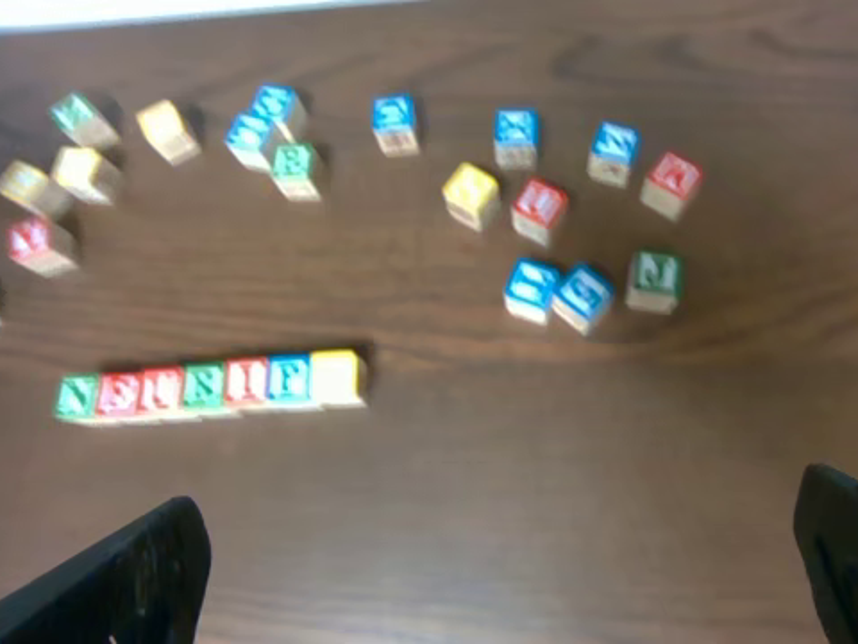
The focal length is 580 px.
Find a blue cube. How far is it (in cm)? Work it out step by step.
Location: (533, 279)
Opposite edges: (522, 316), (538, 263)
Size in pixels = sqrt((538 - 522)^2 + (316 - 263)^2) = 55 px
Real size: about 3.8 cm
Depth = focal length * real size / size in pixels = 580 * 3.8 / 55 = 40.1 cm
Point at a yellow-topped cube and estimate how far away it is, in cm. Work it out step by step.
Location: (471, 188)
Opposite edges: (451, 179), (494, 213)
Size in pixels = sqrt((494 - 451)^2 + (213 - 179)^2) = 55 px
Real size: about 4.2 cm
Depth = focal length * real size / size in pixels = 580 * 4.2 / 55 = 44.3 cm
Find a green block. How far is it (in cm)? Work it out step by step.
Location: (77, 399)
Opposite edges: (73, 419), (79, 374)
Size in pixels = sqrt((79 - 73)^2 + (419 - 374)^2) = 45 px
Real size: about 3.1 cm
Depth = focal length * real size / size in pixels = 580 * 3.1 / 45 = 40.0 cm
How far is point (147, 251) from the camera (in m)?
0.465
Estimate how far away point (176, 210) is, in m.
0.475
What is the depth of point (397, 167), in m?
0.471
